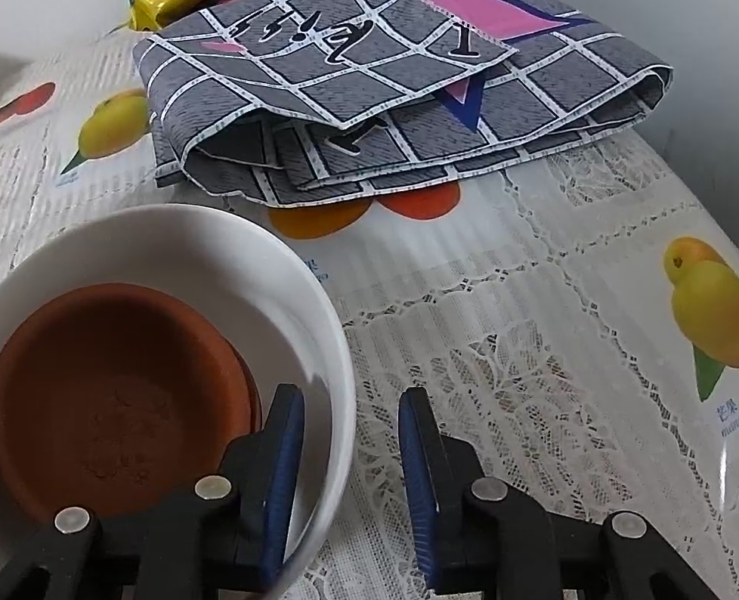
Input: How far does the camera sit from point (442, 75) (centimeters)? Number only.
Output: 20.2
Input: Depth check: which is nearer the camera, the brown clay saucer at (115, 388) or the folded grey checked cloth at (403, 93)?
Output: brown clay saucer
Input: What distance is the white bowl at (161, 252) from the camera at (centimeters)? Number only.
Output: 13.0
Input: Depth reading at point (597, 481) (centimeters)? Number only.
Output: 12.7
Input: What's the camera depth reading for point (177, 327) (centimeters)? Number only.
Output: 11.6
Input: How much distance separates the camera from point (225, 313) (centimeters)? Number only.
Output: 13.3
